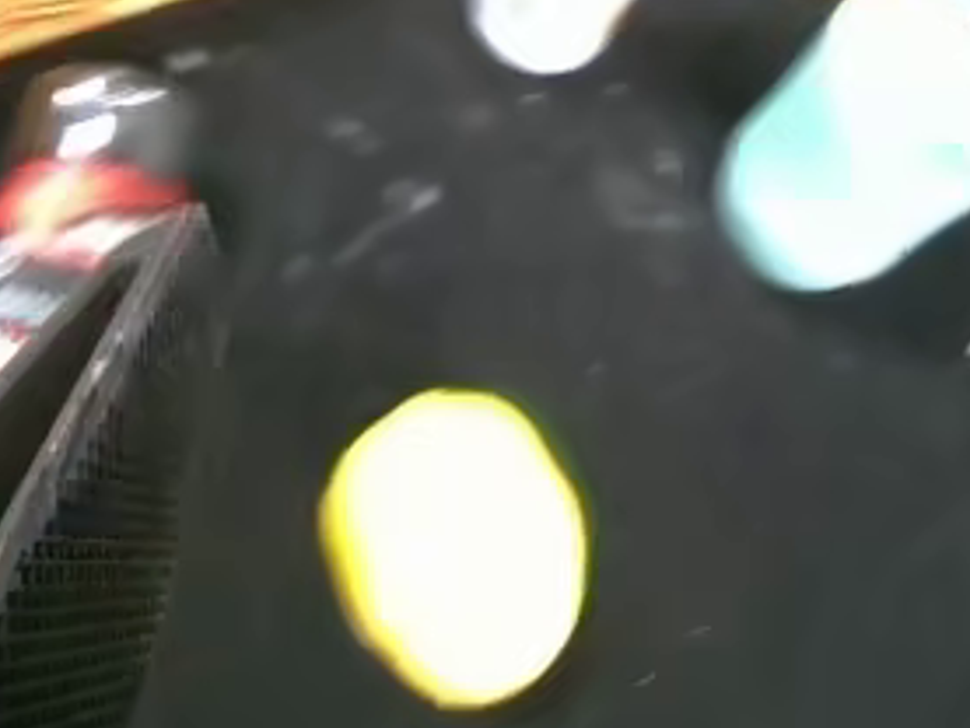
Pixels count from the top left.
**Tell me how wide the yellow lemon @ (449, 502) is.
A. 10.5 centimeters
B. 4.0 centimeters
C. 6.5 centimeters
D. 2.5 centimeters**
C. 6.5 centimeters

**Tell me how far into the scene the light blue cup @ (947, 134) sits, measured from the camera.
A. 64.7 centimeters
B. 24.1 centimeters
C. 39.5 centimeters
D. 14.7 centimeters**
C. 39.5 centimeters

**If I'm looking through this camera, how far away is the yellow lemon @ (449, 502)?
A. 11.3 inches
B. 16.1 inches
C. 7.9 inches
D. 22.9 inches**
A. 11.3 inches

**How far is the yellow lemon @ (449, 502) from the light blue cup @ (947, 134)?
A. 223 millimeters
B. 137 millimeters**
A. 223 millimeters

